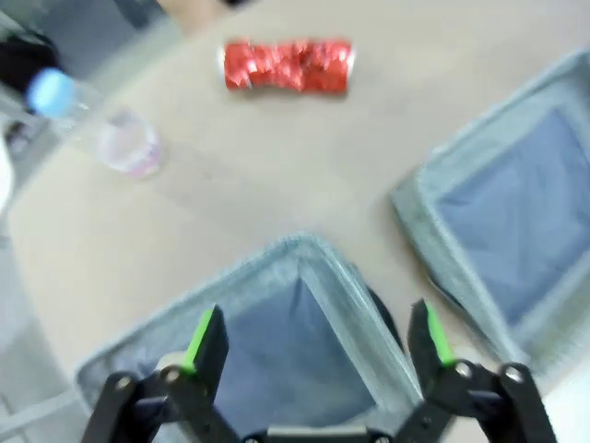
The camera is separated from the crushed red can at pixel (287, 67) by 11.6 inches.
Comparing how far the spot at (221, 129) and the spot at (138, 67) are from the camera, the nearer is the spot at (221, 129).
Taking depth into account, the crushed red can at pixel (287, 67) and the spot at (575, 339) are 14.4 inches apart.
